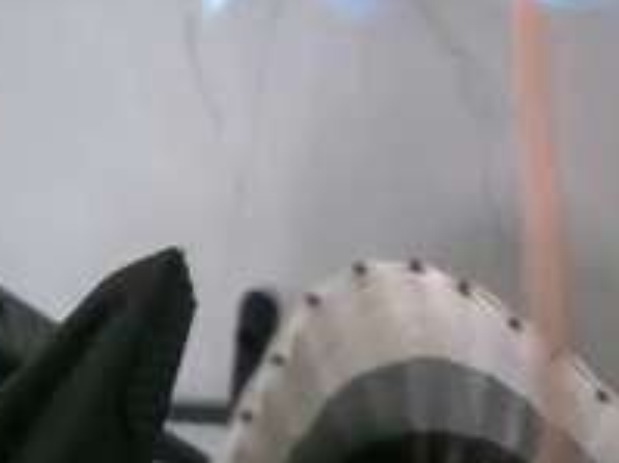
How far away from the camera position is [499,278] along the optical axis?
1.080 meters

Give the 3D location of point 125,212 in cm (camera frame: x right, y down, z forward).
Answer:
(-19.1, -1.8, 114.6)

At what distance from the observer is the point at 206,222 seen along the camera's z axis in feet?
3.719

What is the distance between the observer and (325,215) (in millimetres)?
1122

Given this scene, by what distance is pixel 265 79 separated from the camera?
46.36 inches

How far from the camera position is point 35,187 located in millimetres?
1165

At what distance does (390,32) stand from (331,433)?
55.4 cm

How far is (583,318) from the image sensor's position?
105.6 cm

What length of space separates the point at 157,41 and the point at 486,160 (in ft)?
1.305

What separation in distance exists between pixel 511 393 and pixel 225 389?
411mm

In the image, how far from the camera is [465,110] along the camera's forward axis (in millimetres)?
1143

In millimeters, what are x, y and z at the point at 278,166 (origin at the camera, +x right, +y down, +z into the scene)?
(-28, -71, 1145)

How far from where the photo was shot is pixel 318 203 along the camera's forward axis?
1127mm

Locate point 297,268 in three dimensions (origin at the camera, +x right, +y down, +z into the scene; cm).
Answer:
(-0.9, 4.1, 110.7)

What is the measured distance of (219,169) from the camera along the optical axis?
115.0 centimetres
